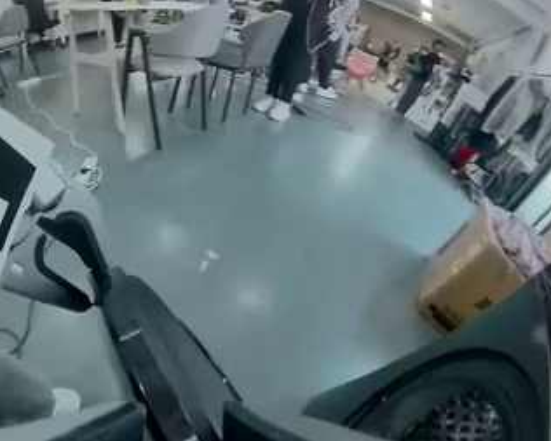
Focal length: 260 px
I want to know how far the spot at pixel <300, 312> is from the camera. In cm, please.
Somewhere near 99.5 cm.

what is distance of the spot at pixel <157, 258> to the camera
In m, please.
Around 0.917 m.

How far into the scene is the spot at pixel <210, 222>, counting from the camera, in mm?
Estimated at 1156 mm.

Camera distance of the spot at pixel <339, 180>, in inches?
Looks like 73.4 in.

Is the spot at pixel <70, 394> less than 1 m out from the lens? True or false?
true

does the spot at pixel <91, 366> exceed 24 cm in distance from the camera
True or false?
true

